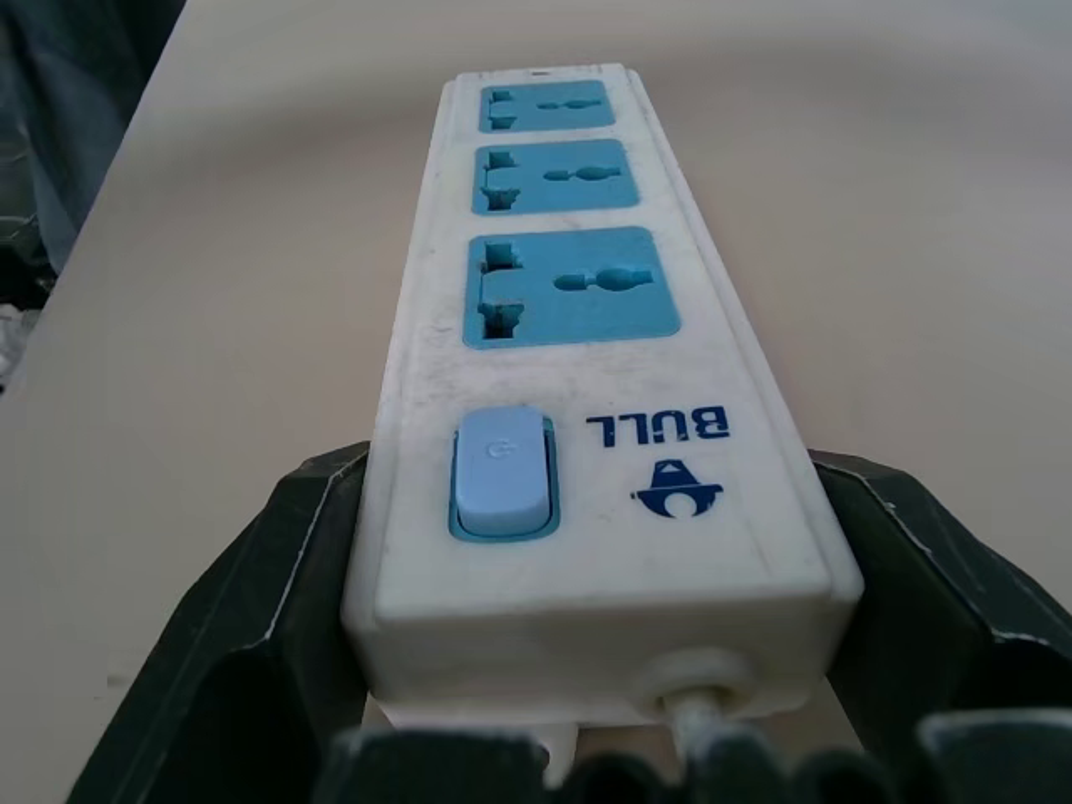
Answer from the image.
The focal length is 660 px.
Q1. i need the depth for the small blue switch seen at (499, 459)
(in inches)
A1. 3.0 inches.

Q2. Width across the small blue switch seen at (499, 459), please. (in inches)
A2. 0.4 inches.

